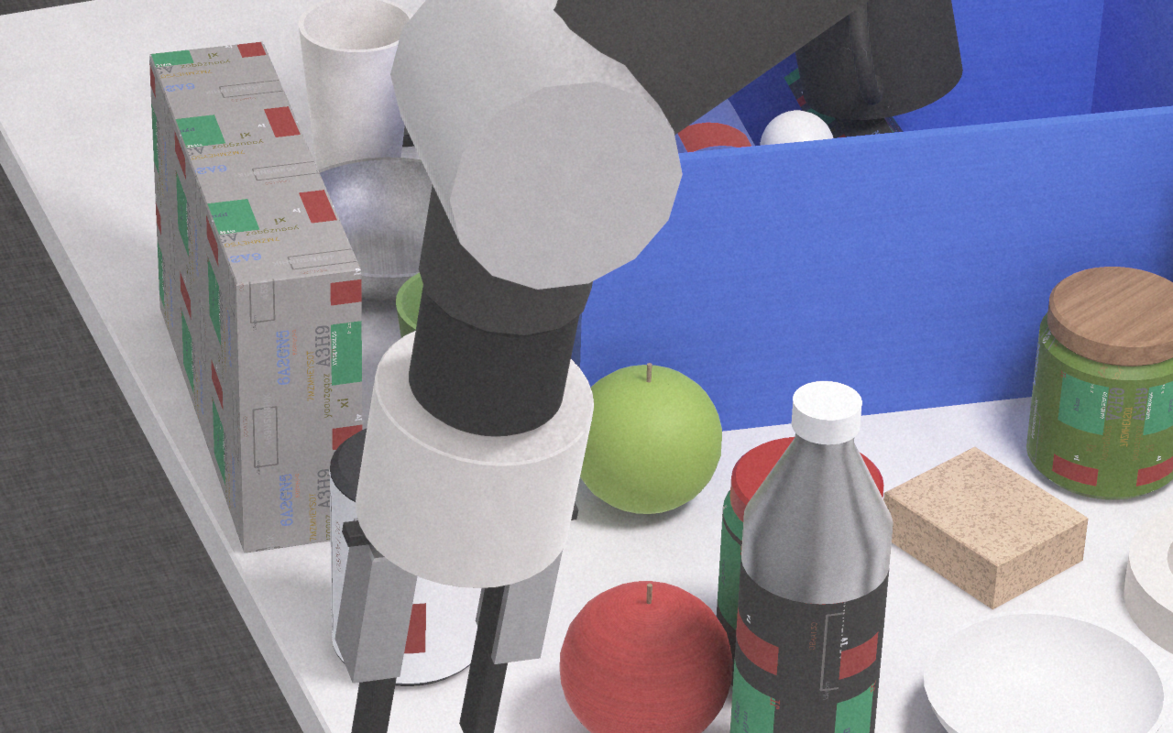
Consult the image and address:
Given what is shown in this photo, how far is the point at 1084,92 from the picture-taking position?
2.228m

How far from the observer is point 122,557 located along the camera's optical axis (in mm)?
2894

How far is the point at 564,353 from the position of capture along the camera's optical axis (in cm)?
135.0

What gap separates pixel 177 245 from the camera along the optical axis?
77.53 inches

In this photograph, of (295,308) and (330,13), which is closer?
(295,308)

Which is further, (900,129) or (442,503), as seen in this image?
(900,129)

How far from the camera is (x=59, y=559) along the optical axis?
9.481 feet

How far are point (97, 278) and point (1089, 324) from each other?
56.3 centimetres

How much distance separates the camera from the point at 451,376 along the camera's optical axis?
4.413 ft

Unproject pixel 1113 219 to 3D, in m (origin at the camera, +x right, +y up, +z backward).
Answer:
(0.277, 0.077, -1.966)

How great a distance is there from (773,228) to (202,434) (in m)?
0.320

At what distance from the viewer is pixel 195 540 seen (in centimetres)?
291.5

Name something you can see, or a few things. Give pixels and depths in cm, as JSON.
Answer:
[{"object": "bottle", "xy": [813, 580], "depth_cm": 164.4}, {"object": "cup", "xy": [352, 78], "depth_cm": 211.1}]

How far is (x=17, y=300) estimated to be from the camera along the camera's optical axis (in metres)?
3.192

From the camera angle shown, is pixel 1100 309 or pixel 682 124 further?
pixel 1100 309

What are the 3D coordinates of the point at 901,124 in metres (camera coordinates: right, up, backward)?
(0.186, 0.143, -2.210)

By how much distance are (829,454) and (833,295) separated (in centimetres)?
33.0

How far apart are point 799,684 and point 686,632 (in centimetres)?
7.2
